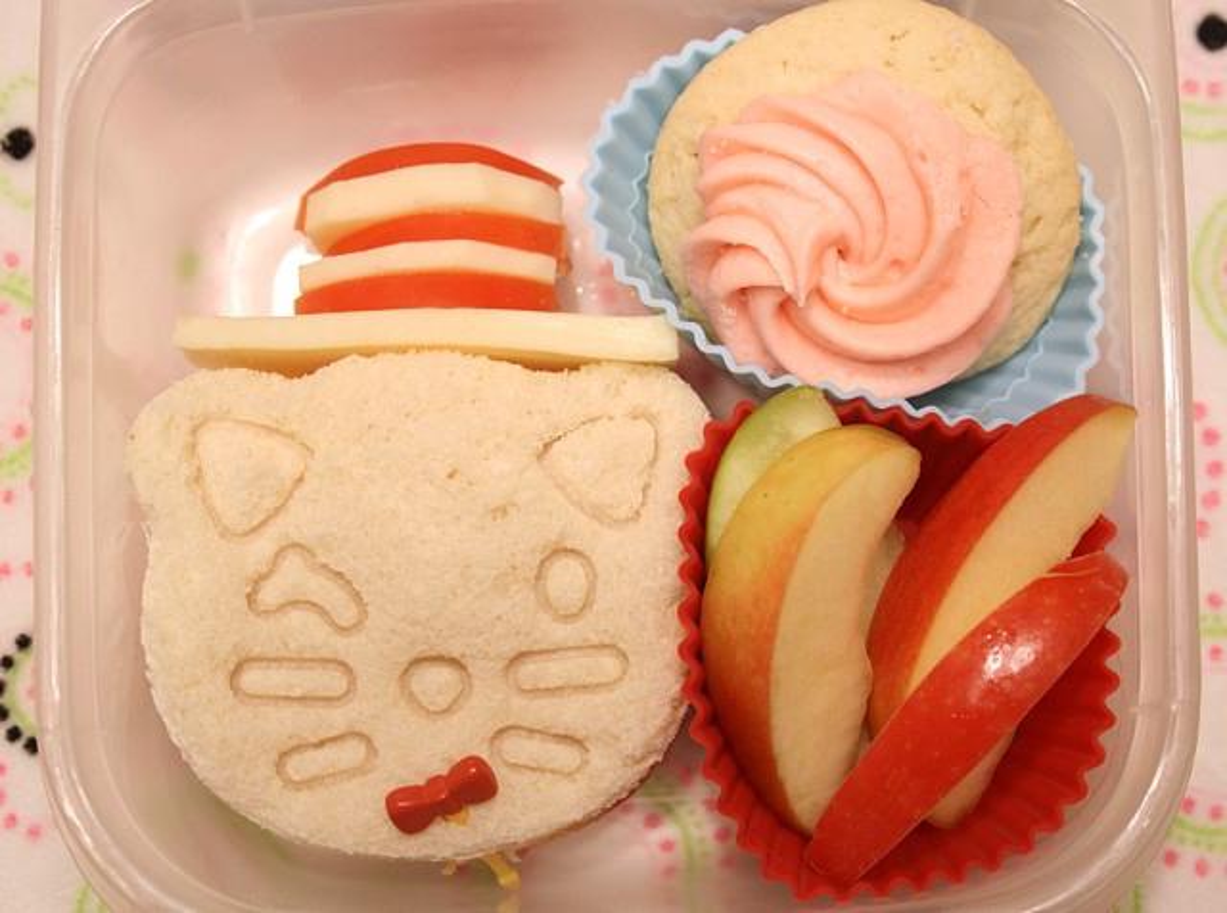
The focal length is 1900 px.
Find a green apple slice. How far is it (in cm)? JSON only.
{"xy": [762, 451], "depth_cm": 27.4}
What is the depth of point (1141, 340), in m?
0.299
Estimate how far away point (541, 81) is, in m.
0.334
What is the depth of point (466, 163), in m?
0.302
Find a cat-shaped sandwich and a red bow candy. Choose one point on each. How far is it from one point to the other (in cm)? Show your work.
Cat-shaped sandwich: at (416, 595), depth ≈ 27.7 cm
Red bow candy: at (441, 795), depth ≈ 27.6 cm
Offset across the image ≈ 2.9 cm
Depth offset = 27.7 - 27.6 = 0.1 cm
Distance = sqrt(offset across the image^2 + depth offset^2) = sqrt(2.9^2 + 0.1^2) = 2.9 cm
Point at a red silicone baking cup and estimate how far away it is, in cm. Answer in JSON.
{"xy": [1020, 770], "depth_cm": 28.1}
